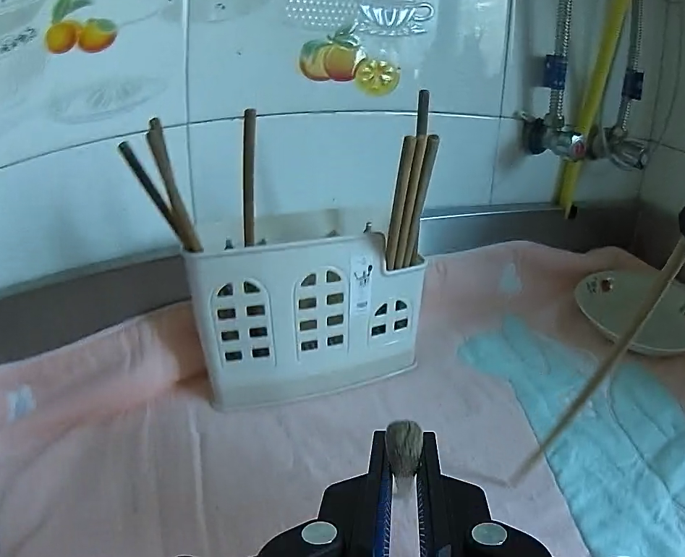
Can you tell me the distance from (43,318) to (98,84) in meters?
0.206

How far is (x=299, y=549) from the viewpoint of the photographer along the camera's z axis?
0.068 meters

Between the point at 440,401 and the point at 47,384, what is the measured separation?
1.198 feet

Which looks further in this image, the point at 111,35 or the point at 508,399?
the point at 508,399

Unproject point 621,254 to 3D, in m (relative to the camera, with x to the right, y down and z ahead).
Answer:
(0.394, -0.045, 0.547)

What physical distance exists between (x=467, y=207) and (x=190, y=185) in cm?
30.1

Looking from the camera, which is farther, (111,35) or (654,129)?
(654,129)

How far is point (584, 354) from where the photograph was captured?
1.400ft

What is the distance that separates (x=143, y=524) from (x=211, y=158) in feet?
0.974

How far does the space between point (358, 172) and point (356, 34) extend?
0.138 metres

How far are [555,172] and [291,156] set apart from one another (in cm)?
34.6

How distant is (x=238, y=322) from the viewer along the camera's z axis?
0.330 m

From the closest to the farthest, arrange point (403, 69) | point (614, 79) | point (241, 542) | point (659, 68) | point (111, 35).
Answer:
point (241, 542) < point (111, 35) < point (403, 69) < point (614, 79) < point (659, 68)

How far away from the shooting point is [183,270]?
37.9 centimetres

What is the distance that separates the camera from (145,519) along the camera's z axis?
0.253 metres

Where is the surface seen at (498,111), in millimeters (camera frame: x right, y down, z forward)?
(168, -193, 459)

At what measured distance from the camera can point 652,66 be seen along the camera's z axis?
508 mm

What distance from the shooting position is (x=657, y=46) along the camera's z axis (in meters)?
0.494

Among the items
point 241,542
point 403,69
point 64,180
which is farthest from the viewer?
point 403,69

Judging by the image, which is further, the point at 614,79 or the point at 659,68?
the point at 659,68

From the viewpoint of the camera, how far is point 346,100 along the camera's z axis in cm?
39.8

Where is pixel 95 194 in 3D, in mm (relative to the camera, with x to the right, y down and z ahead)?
(-218, -79, 344)

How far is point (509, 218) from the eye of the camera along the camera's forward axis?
497 millimetres
